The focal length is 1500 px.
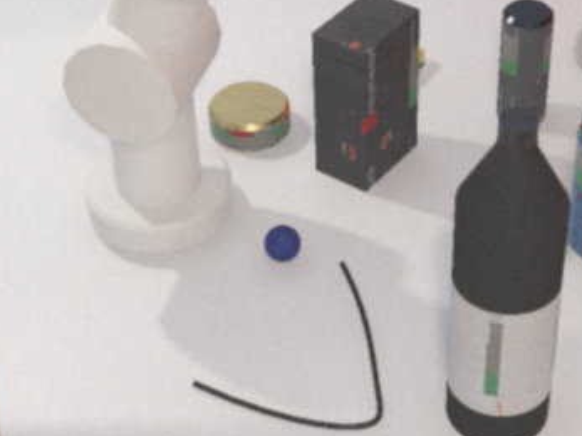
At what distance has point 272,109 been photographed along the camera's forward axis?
1552mm

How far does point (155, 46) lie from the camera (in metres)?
1.314

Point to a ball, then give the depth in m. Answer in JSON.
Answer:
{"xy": [282, 243], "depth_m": 1.405}

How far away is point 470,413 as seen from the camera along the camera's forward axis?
1.234m

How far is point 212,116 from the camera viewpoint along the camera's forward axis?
5.093 feet

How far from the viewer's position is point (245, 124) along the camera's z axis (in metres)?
1.535

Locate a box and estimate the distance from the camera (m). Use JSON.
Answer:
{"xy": [366, 89], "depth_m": 1.418}

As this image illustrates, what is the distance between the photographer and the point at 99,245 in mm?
1457

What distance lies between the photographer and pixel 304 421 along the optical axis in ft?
4.178

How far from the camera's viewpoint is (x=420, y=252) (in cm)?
143.3
